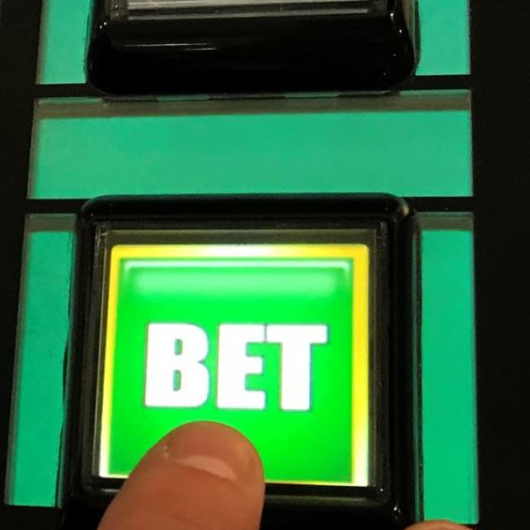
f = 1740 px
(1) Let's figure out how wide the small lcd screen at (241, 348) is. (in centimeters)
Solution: 3.1cm
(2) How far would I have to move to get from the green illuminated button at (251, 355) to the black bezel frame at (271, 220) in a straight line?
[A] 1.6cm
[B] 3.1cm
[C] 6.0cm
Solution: A
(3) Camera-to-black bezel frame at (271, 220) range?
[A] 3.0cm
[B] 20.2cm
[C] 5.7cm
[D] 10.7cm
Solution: B
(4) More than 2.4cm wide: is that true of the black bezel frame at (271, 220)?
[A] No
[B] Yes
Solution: B
